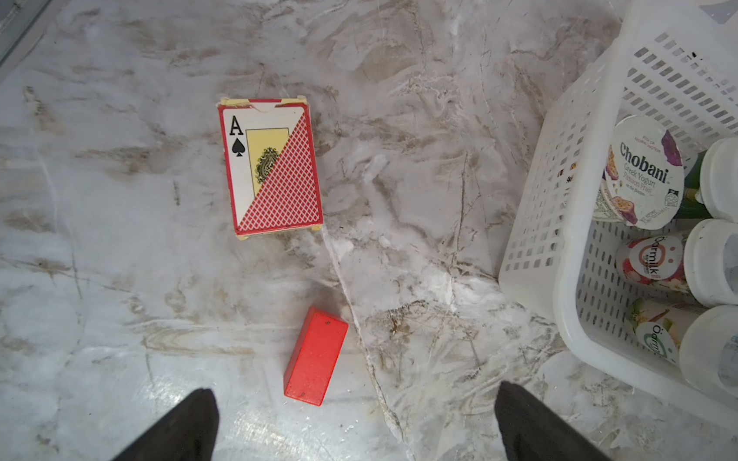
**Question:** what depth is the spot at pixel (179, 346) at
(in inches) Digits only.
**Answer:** 8.0

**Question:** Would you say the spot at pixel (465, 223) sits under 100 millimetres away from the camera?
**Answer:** No.

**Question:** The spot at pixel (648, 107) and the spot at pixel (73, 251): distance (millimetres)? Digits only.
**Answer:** 468

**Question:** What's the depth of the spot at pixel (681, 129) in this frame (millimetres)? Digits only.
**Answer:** 281

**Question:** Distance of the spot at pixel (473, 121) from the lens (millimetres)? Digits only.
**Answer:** 292

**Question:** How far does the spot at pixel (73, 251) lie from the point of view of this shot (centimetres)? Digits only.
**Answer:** 19.0

